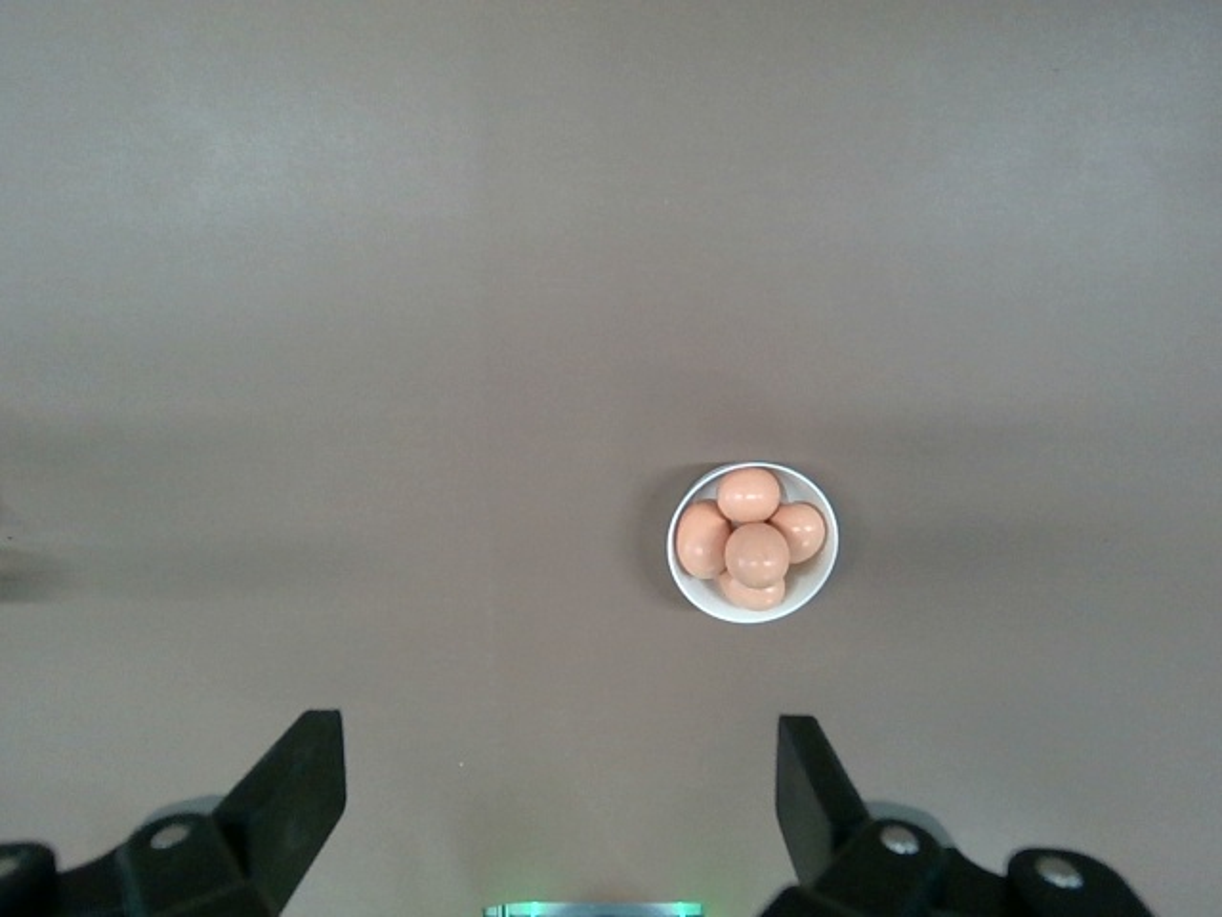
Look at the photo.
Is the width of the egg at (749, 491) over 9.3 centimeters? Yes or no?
No

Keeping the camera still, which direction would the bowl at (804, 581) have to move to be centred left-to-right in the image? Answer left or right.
left

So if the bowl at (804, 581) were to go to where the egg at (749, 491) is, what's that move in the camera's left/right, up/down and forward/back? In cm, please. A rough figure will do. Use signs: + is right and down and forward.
-4, -7, -3

